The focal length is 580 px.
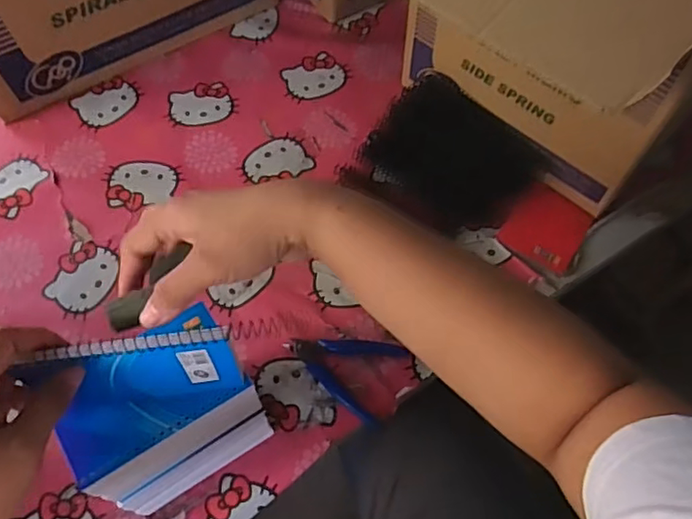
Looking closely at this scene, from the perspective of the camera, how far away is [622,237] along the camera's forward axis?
644 mm

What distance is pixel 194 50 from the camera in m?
0.794

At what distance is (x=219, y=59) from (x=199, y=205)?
49.7cm

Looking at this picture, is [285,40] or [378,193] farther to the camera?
[285,40]

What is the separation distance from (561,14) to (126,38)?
1.789 feet

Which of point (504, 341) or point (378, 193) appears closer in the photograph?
point (504, 341)

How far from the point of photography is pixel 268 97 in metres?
0.756

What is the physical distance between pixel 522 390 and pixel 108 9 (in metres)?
0.642

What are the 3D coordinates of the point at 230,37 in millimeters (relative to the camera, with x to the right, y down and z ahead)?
(-160, -307, 805)

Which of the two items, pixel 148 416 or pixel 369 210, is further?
pixel 148 416

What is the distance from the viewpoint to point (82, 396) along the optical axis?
0.400m

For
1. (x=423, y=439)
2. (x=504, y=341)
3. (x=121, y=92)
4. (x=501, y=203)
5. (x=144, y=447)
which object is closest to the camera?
(x=504, y=341)

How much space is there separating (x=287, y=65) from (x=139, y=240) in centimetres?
47.9

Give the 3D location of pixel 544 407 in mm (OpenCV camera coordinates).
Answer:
(115, 85, 334)

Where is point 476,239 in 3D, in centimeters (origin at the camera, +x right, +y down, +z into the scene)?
(14.6, -2.2, 65.0)

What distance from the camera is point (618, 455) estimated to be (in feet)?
0.888

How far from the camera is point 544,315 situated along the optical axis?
0.333m

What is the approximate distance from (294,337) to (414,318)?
262 millimetres

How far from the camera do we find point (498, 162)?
64.9 cm

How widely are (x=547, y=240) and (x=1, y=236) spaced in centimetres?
61.3

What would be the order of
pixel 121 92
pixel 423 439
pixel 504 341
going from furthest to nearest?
pixel 121 92 → pixel 423 439 → pixel 504 341

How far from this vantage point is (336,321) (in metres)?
0.606

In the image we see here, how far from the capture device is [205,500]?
52.1 cm
